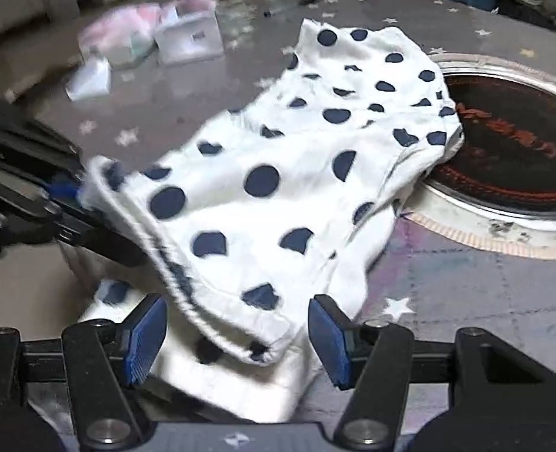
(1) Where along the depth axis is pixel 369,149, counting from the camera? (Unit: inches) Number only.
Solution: 10.6
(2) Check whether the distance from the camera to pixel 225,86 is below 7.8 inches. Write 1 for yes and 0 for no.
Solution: 0
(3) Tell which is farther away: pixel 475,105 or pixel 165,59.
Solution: pixel 165,59
